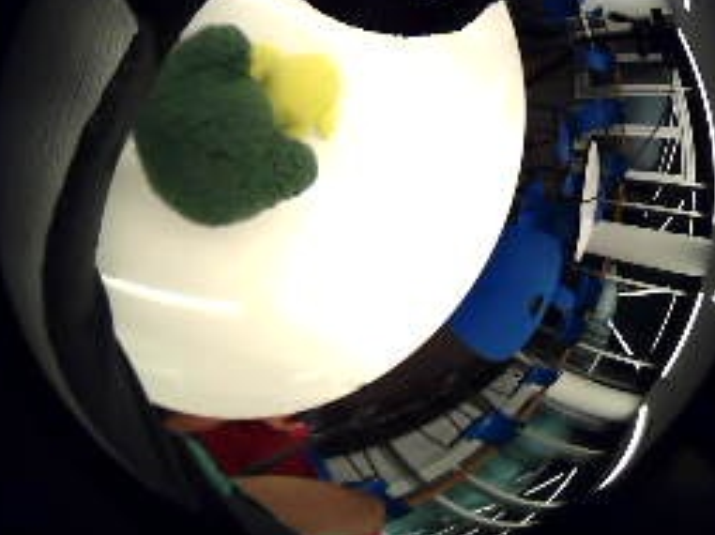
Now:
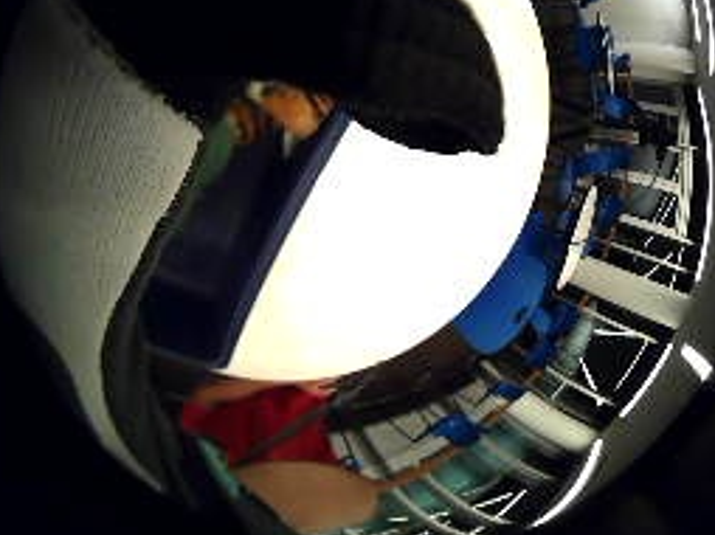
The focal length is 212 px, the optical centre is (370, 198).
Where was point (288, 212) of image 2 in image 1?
moved
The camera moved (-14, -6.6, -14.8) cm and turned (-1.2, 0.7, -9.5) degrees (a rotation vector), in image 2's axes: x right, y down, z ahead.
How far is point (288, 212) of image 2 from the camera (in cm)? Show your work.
Match in image 1: it moved, so can't triangulate
Depth by eye ≈ 11.5 cm
